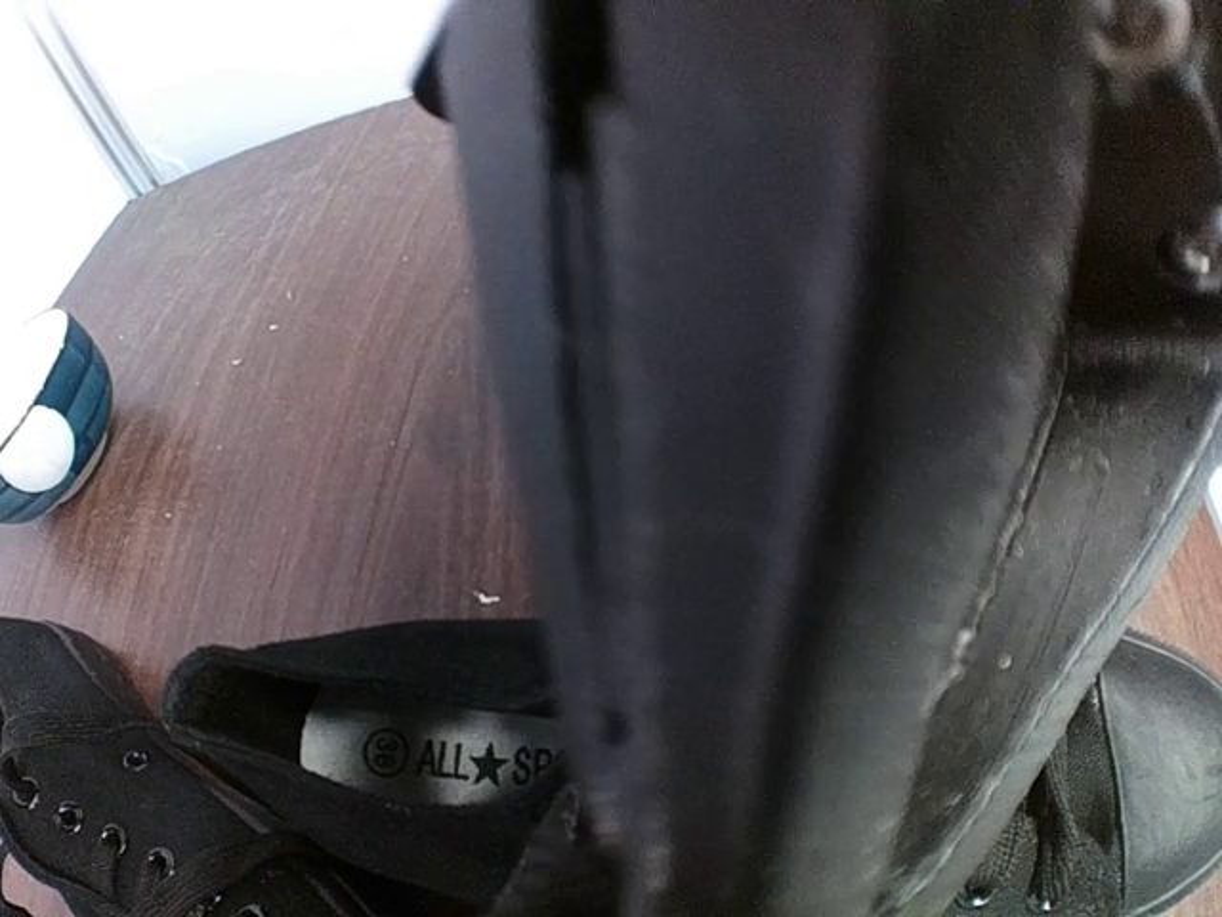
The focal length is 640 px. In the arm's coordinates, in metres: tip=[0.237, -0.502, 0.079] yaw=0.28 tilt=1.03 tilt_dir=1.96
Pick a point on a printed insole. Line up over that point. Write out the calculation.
Printed insole: pixel (411, 744)
Spot straight below the gripper: (678, 827)
Gap right in the picture ~ -0.065 m
Gap up in the picture ~ 0.018 m
Picture right, in the arm's axes = (cos(yaw), sin(yaw)) = (cos(0.28), sin(0.28)) = (0.961, 0.276)
Picture up, in the arm's axes = (-sin(yaw), cos(yaw)) = (-0.276, 0.961)
Move = gap right * picture right + gap up * picture up = -0.065 * (0.961, 0.276) + 0.018 * (-0.276, 0.961) = (-0.067, -0.001) m
Goal = tip + move = (0.237, -0.502) + (-0.067, -0.001) = (0.170, -0.503) m
Distance to move = sqrt((-0.067)**2 + (-0.001)**2) = 0.067 m
Lined up before moving (within 0.02 m)? 0.067 >= 0.02, so no
